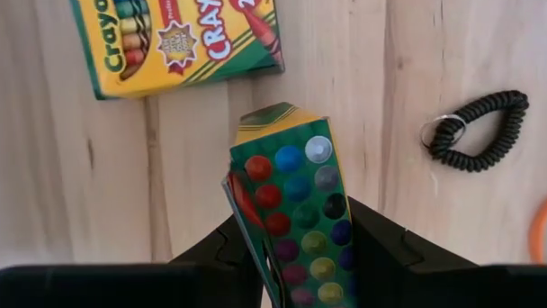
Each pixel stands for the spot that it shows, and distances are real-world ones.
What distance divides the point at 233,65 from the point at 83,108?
0.107 metres

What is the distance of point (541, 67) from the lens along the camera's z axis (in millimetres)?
165

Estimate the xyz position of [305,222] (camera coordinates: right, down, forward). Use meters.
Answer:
(0.009, 0.018, 0.077)

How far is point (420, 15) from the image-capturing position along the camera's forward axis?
0.164 metres

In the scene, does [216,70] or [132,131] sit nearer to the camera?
[216,70]

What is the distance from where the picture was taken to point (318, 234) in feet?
0.256

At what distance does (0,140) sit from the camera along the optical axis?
189 mm

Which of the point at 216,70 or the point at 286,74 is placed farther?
the point at 286,74

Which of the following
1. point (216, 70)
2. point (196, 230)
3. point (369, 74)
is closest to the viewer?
point (216, 70)

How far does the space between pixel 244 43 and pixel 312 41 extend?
0.046 meters

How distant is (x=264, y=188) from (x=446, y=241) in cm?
16.4

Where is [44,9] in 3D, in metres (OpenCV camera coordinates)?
(-0.136, -0.086, 0.174)

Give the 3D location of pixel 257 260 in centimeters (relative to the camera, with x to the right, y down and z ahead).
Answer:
(-0.4, 2.7, 7.4)

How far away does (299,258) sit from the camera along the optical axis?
0.078 metres

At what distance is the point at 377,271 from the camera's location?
0.070m

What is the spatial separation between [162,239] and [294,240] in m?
0.145

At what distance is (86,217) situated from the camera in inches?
7.65

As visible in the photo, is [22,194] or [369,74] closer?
[369,74]

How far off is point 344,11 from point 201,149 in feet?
0.384

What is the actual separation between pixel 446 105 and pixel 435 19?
49 mm

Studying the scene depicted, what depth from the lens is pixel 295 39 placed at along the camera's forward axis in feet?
0.556

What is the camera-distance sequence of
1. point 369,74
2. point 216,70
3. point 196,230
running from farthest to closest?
point 196,230, point 369,74, point 216,70

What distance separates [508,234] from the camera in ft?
0.593
